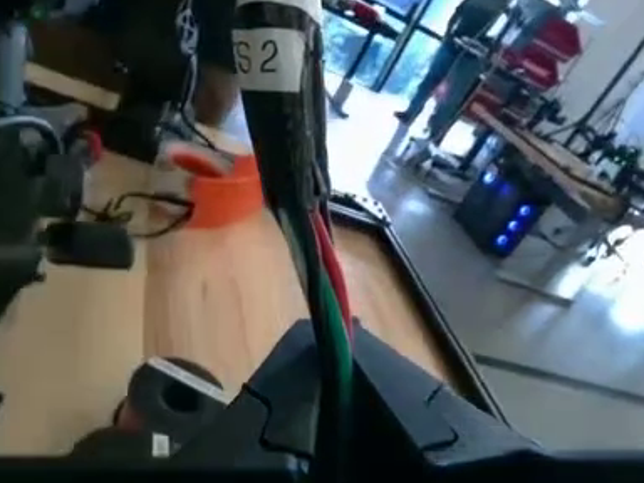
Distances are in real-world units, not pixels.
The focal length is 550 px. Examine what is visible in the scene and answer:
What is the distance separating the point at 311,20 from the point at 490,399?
0.493m

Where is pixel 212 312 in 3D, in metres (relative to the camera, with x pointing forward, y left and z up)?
(0.454, 0.093, -0.060)

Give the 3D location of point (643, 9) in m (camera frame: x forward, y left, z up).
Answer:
(3.465, -1.946, 1.411)

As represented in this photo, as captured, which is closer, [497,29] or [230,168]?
[230,168]

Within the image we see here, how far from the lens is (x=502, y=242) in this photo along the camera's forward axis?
297.8cm

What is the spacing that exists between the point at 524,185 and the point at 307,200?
116.48 inches

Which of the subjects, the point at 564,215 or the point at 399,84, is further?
the point at 399,84

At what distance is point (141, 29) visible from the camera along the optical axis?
1.913 feet

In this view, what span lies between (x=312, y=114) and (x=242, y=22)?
0.018 meters

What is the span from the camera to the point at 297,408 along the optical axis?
0.068 metres

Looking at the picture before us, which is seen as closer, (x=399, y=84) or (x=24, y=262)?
(x=24, y=262)

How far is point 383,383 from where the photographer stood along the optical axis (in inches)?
3.00

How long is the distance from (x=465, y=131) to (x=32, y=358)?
335.4 cm

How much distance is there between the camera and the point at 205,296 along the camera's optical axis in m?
0.467

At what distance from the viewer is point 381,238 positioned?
2.373 ft

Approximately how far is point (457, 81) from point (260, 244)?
319.4cm

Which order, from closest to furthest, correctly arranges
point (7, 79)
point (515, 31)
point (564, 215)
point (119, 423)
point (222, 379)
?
point (7, 79), point (119, 423), point (222, 379), point (564, 215), point (515, 31)

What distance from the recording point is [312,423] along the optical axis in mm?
65

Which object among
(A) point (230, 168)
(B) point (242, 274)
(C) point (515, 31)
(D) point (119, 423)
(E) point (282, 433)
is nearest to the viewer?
(E) point (282, 433)

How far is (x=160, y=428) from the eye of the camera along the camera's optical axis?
0.967 ft

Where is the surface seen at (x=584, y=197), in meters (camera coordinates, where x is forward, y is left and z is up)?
(2.381, -1.103, 0.186)

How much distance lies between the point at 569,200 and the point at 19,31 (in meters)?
2.723

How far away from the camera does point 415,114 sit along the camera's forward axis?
368.0 cm
